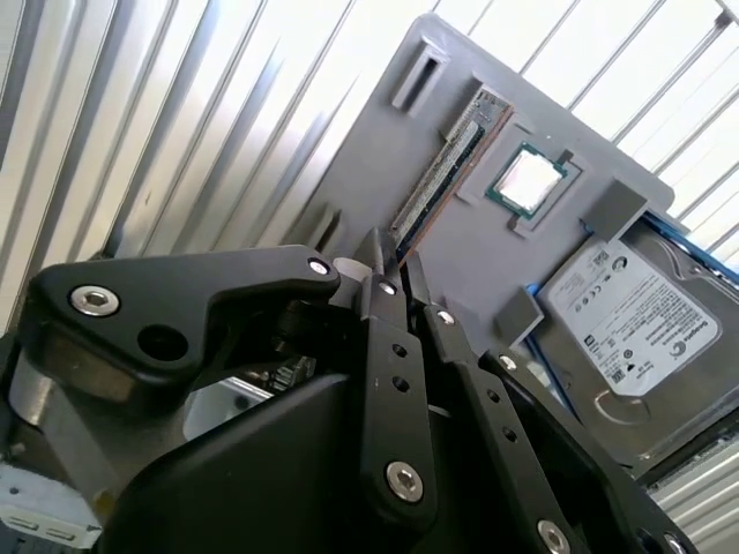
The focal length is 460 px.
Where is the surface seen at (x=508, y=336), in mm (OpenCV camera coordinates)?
(97, 42, 315)

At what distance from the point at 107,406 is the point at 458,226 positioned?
266 mm

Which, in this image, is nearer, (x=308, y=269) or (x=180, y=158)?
(x=308, y=269)

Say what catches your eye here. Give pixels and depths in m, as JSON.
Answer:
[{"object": "square silver processor chip", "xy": [530, 180], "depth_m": 0.279}, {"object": "ram", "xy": [445, 173], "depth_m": 0.134}, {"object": "grey holder tray", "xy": [381, 151], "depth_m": 0.280}]

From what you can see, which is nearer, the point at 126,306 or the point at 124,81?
the point at 126,306

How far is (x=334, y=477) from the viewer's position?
0.219 ft

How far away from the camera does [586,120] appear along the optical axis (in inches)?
10.97

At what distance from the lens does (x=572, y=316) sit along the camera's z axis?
285mm

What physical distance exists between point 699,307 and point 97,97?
1.140 ft

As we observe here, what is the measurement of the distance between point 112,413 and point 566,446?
0.086 metres

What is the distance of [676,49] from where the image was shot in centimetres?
26.1

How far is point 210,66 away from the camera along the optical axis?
0.858 ft

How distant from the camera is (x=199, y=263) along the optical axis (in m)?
0.087

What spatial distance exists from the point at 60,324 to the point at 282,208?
0.248m

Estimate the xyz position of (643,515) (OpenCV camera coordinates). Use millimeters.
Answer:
(50, 44, 82)

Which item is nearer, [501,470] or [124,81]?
[501,470]

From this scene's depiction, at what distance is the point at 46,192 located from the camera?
0.298m

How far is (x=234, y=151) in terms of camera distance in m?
0.285
